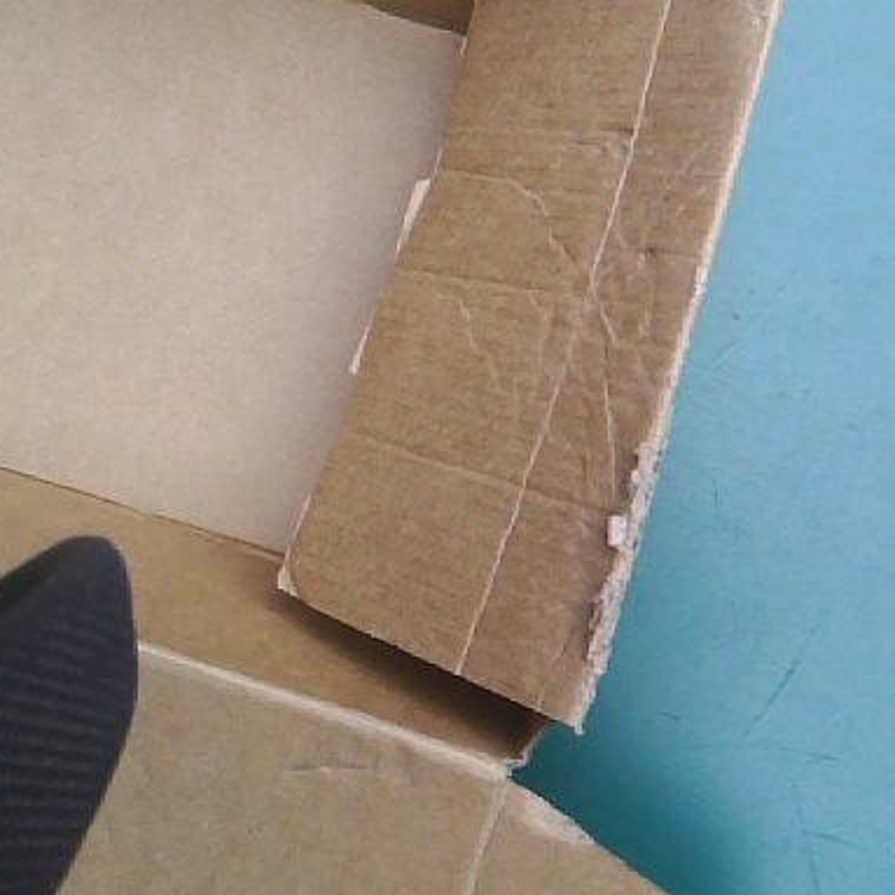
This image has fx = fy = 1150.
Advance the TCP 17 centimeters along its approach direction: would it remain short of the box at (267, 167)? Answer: yep
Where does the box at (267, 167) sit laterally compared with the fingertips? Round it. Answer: 0.09 meters left
